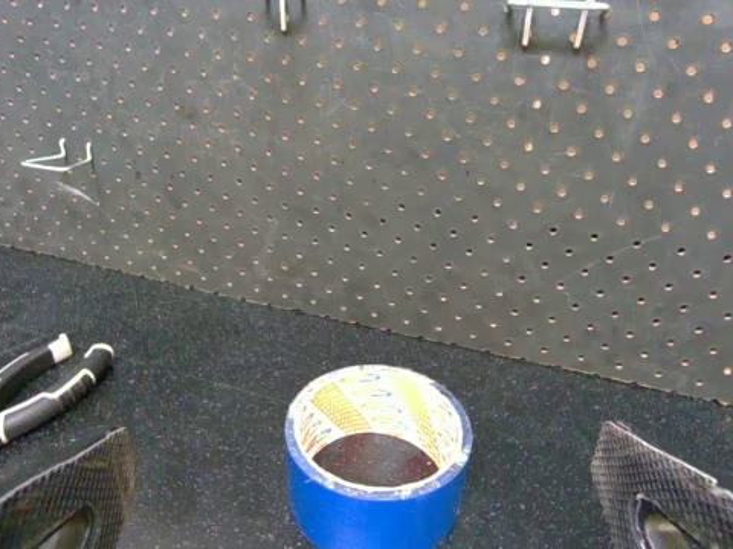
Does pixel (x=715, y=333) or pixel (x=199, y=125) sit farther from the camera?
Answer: Of pixel (x=715, y=333) and pixel (x=199, y=125), the more remote from the camera is pixel (x=199, y=125).
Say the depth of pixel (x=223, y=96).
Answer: From the lens, pixel (x=223, y=96) is about 0.364 meters away.
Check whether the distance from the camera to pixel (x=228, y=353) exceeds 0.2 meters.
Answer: yep
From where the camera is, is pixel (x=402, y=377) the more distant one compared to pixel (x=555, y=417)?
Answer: nope
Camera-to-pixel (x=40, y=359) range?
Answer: From the lens, pixel (x=40, y=359) is about 0.339 meters away.
